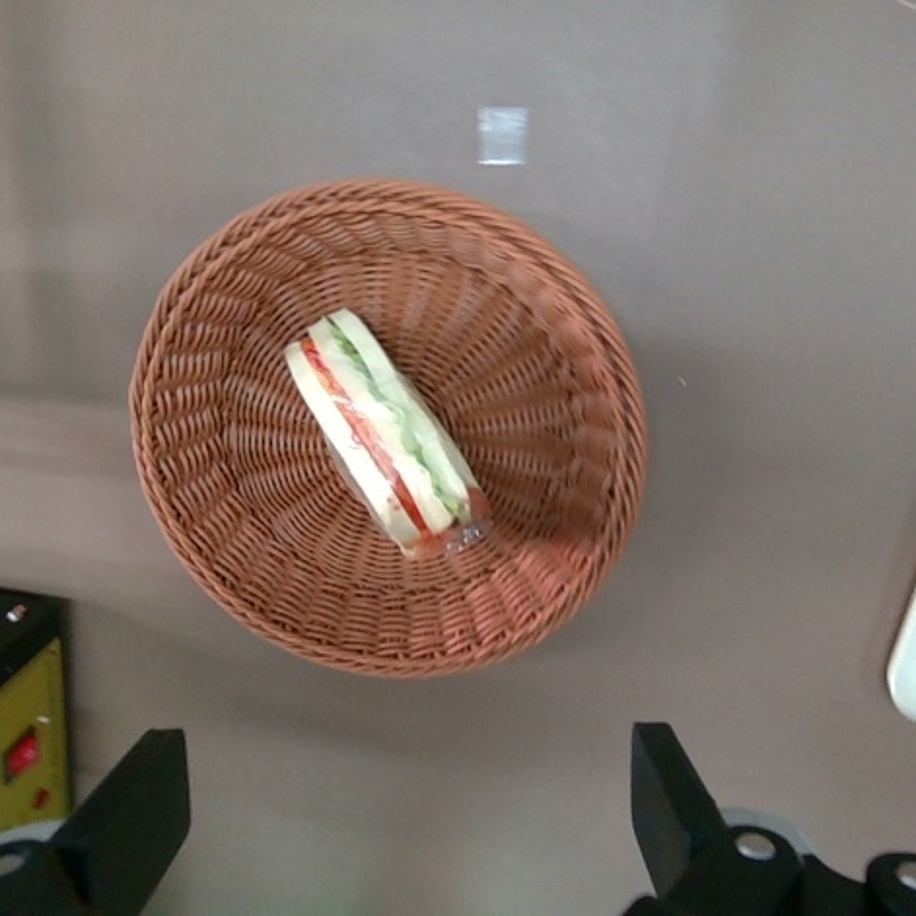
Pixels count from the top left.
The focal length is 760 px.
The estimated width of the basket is 291 mm.
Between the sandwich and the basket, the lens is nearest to the sandwich.
